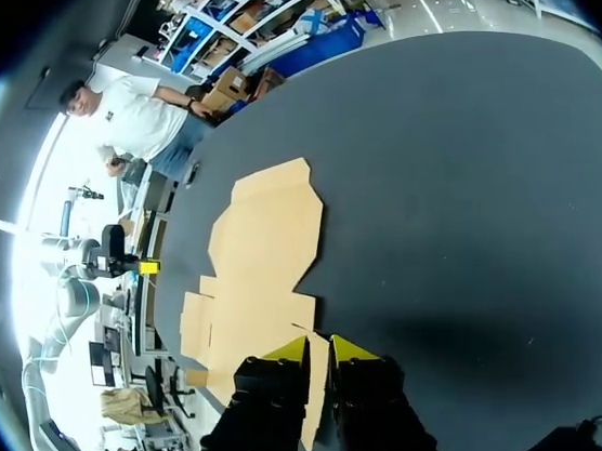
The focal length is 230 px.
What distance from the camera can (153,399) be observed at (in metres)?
1.50

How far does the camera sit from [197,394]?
67.81 inches

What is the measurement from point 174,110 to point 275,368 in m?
1.43

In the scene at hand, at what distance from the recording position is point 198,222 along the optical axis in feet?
1.68

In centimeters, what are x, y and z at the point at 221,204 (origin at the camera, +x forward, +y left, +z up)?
(45.1, 16.4, 4.5)

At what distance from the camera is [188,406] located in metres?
1.82

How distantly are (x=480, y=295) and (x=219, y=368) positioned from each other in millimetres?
385

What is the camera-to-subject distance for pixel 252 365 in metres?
0.08

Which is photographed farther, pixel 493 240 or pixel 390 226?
pixel 390 226

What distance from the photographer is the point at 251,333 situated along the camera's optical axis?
0.28 metres

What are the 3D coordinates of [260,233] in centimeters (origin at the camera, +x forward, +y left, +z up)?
(33.1, 5.9, -1.1)

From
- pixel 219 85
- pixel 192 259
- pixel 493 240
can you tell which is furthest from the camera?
pixel 219 85

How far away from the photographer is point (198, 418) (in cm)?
163.9

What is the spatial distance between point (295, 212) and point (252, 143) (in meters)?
0.24

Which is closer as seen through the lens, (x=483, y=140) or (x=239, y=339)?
(x=483, y=140)

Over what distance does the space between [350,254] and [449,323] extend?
11.9cm

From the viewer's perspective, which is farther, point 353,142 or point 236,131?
point 236,131

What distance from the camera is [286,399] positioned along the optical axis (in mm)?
57

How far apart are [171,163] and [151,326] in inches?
42.67

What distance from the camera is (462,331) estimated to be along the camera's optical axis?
0.13m

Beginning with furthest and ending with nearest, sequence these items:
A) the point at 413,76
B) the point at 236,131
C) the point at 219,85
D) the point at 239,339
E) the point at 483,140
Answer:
the point at 219,85 → the point at 236,131 → the point at 239,339 → the point at 413,76 → the point at 483,140

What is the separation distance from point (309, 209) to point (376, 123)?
13.9cm

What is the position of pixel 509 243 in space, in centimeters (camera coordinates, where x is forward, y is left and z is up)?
(12.6, -16.8, -0.9)
